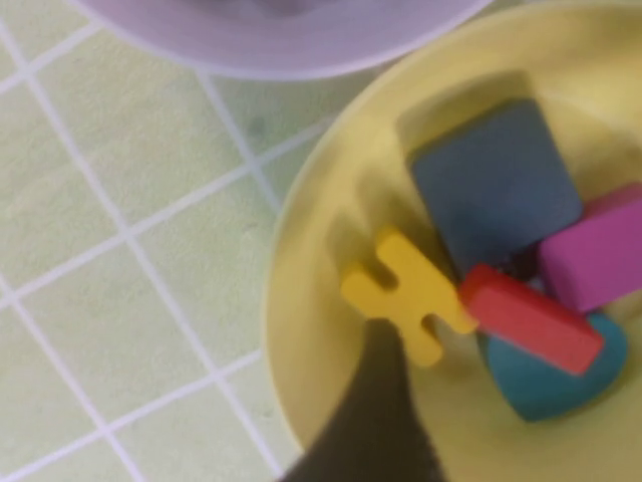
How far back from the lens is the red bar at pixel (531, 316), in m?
0.14 m from the camera.
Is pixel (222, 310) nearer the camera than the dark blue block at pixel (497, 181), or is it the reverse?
The dark blue block at pixel (497, 181) is closest.
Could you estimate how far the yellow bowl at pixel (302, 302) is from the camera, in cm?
Close to 15 cm.
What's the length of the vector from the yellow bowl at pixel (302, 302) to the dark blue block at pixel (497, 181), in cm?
That's roughly 6 cm.
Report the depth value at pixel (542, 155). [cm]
Somewhere near 15 cm.
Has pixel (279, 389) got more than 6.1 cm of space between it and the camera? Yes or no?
yes
